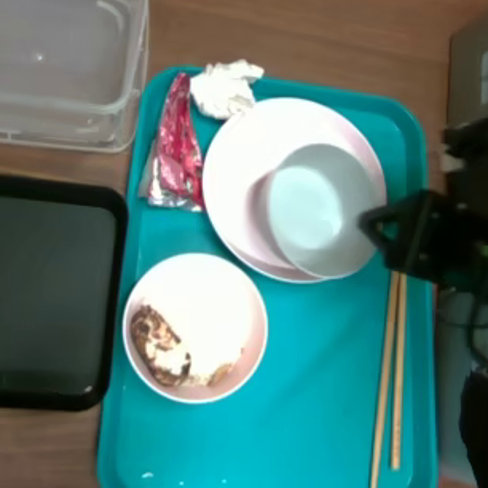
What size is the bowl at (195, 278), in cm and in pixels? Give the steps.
Actual span ≈ 12.1 cm
Edge pixels: (195, 254), (195, 402)
Span in pixels = 402 − 254 = 148 px
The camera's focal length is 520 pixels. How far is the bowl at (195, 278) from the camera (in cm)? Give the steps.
Distance from the camera = focal length × actual span ÷ span in pixels = 520 × 12.1 ÷ 148 = 42.5 cm
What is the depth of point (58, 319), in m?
0.45
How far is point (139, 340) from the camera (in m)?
0.43
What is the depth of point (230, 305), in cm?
46.2
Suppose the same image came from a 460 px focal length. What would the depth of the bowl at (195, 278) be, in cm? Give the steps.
Distance from the camera = focal length × actual span ÷ span in pixels = 460 × 12.1 ÷ 148 = 37.6 cm
